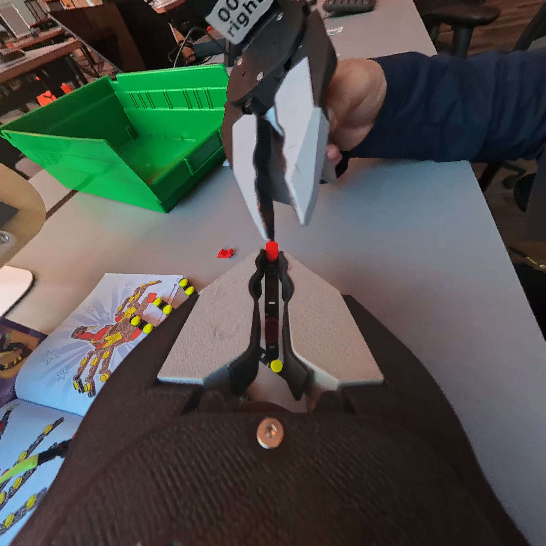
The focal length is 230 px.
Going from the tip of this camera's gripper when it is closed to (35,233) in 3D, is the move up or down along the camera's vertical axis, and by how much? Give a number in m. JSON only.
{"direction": "up", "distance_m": 0.027}

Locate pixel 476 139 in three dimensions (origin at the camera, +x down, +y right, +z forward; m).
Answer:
(-0.136, 0.208, 0.234)

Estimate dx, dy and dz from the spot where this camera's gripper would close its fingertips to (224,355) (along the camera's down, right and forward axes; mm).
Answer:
(40, -15, -82)

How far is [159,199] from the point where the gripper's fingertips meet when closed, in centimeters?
20.0

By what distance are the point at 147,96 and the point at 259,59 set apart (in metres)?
0.367

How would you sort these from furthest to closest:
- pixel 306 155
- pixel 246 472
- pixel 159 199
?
pixel 159 199, pixel 306 155, pixel 246 472

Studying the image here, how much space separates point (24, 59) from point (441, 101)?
213.1cm

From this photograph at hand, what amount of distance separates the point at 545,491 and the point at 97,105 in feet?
2.270

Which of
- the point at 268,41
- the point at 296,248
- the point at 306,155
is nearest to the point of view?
the point at 306,155

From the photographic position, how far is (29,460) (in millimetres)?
126

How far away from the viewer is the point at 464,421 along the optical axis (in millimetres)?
135

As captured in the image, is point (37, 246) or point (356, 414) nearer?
point (356, 414)

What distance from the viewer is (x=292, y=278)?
104mm

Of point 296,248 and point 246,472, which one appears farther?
point 296,248

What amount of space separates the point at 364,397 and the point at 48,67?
7.331ft

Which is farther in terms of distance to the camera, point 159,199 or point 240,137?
point 159,199

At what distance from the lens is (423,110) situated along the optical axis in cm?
22.9

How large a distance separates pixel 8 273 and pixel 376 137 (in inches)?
18.62

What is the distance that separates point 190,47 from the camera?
2.474 ft

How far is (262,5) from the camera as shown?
6.16 inches

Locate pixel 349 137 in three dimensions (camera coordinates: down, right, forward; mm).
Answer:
(-130, 73, 220)

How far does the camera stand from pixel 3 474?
0.136m

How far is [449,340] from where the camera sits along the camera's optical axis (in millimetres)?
161

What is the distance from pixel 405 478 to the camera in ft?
0.143

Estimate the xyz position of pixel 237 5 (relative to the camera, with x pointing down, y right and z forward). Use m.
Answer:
(-0.179, -0.024, 0.153)

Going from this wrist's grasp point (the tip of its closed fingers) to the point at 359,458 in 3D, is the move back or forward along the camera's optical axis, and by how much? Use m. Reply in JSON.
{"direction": "back", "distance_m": 0.106}

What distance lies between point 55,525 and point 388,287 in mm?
206
